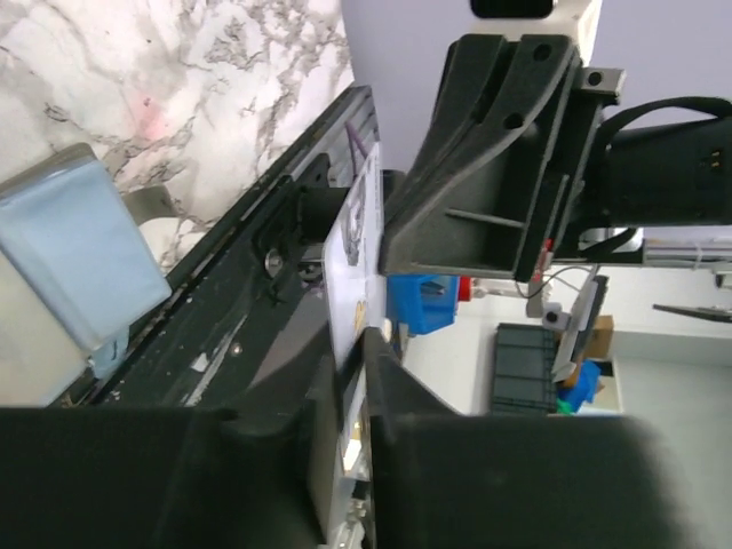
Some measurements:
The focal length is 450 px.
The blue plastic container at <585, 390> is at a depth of 256.0 cm.
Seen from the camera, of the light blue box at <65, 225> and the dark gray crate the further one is the dark gray crate.
